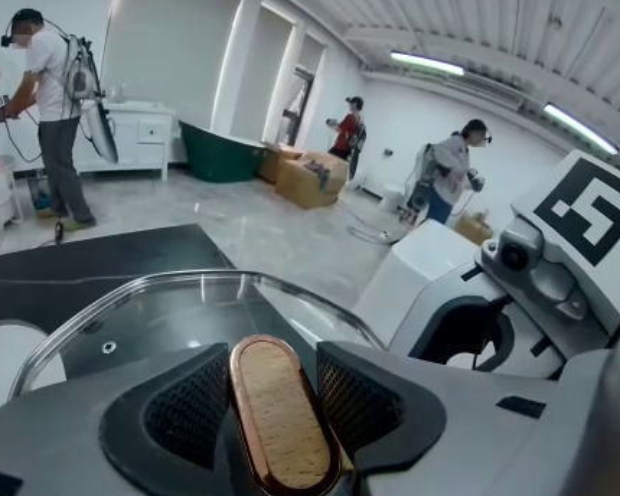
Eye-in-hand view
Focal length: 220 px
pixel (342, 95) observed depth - 4016 millimeters
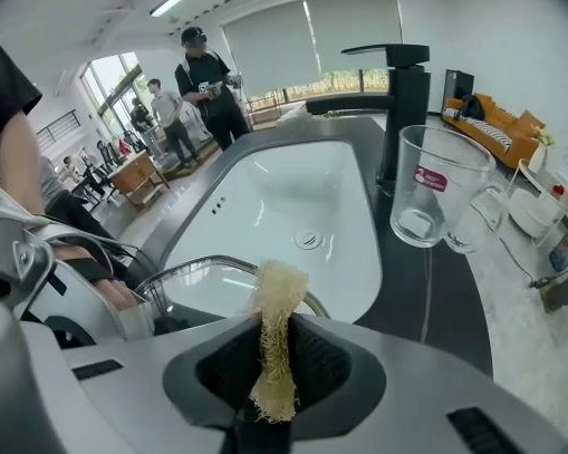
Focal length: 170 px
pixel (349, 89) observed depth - 3011 millimeters
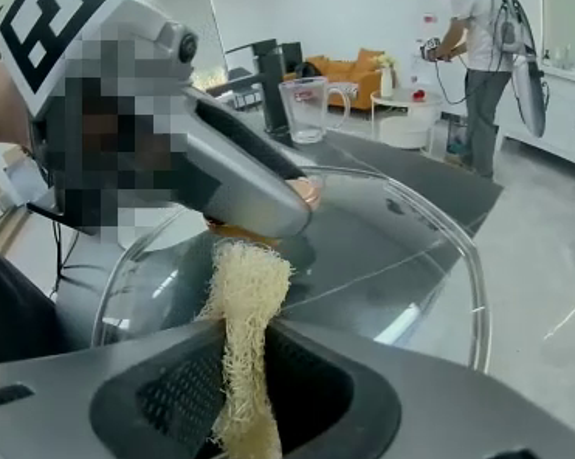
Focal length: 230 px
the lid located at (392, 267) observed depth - 177 millimeters
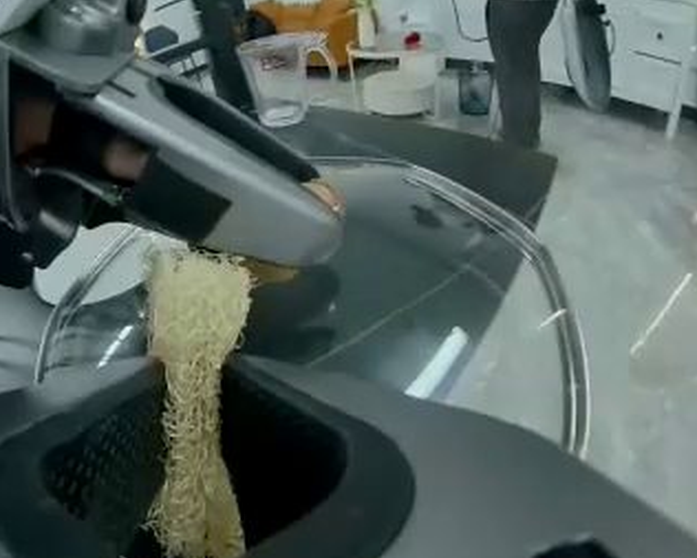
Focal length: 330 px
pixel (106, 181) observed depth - 84 millimeters
